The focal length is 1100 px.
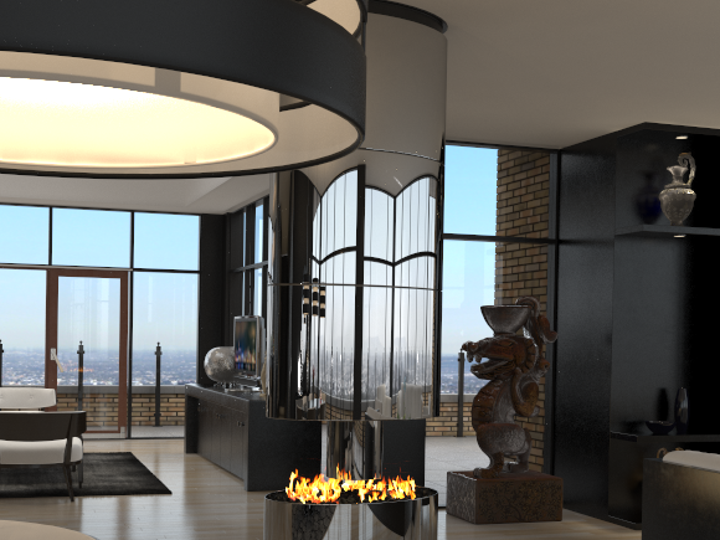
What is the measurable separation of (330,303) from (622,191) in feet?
11.9

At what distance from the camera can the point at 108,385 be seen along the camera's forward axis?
42.3ft

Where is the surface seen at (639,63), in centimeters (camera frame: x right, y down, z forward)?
(148, -109, 591)

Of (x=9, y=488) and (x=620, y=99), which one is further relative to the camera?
(x=9, y=488)

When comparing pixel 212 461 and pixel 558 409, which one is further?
pixel 212 461

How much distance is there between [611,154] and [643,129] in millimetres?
390

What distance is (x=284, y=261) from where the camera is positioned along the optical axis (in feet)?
15.8

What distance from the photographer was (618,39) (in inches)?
214

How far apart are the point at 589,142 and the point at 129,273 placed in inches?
267

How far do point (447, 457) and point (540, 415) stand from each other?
84 cm

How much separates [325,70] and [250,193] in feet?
35.1

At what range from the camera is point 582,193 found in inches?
320

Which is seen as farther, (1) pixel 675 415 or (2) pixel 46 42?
(1) pixel 675 415

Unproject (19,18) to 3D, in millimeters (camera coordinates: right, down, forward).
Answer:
(-199, -147, 657)

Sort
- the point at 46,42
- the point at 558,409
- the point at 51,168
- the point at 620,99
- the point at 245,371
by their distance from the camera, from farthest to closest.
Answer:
the point at 245,371 > the point at 558,409 > the point at 620,99 > the point at 51,168 > the point at 46,42

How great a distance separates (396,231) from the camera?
4.88 m

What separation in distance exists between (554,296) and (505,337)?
90cm

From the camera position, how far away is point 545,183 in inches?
335

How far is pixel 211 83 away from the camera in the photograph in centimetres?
80

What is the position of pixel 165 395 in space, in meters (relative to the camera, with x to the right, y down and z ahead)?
(-2.35, 1.52, 13.19)

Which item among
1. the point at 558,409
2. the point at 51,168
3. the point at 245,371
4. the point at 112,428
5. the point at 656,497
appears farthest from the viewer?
the point at 112,428

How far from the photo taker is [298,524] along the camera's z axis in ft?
15.4

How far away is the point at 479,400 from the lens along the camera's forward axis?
766 cm
